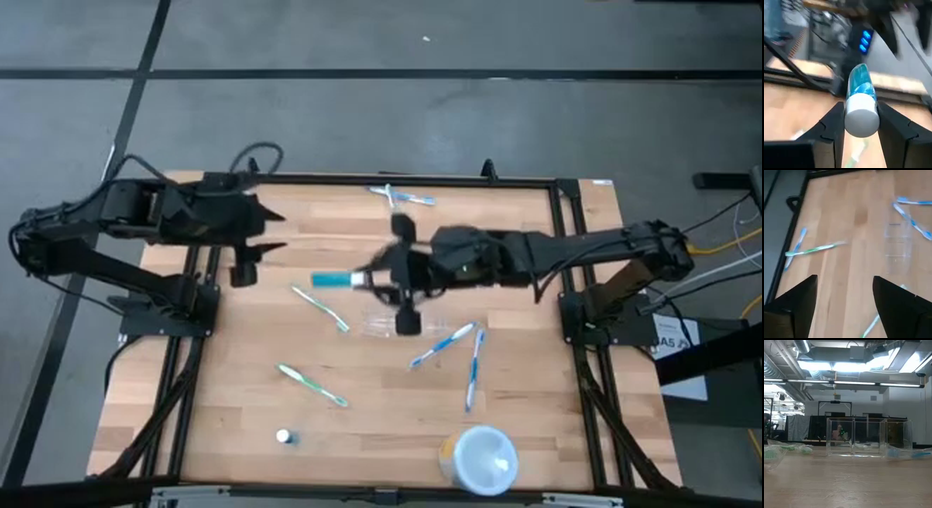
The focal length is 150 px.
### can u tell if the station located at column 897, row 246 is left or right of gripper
right

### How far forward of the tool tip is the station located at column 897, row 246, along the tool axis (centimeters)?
approximately 34.7 cm

